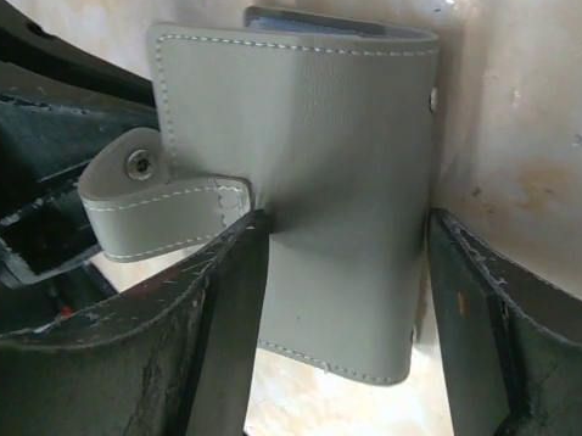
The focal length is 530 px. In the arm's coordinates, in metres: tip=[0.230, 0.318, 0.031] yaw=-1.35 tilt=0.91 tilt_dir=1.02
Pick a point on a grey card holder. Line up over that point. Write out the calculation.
Grey card holder: at (292, 95)
Where the gripper would land: (349, 219)
Offset right in the image ≈ -0.004 m
Offset up in the image ≈ 0.038 m
Image right, in the arm's axes = (cos(yaw), sin(yaw)) = (cos(-1.35), sin(-1.35)) = (0.219, -0.976)
Image up, in the arm's axes = (-sin(yaw), cos(yaw)) = (0.976, 0.219)
Move = offset right * image right + offset up * image up = -0.004 * (0.219, -0.976) + 0.038 * (0.976, 0.219) = (0.036, 0.012) m
Goal = tip + move = (0.230, 0.318) + (0.036, 0.012) = (0.266, 0.330) m
Length of the move = sqrt(0.036^2 + 0.012^2) = 0.038 m
Already lined up (within 0.02 m)? 0.038 >= 0.02, so no
